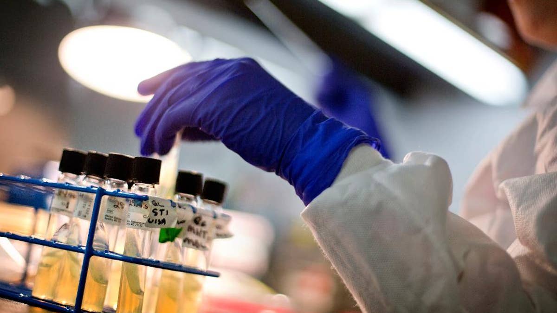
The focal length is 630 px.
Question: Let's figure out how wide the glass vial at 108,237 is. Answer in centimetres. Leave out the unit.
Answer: 1.9

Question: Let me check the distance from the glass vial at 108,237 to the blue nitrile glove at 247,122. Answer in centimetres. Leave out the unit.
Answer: 12.5

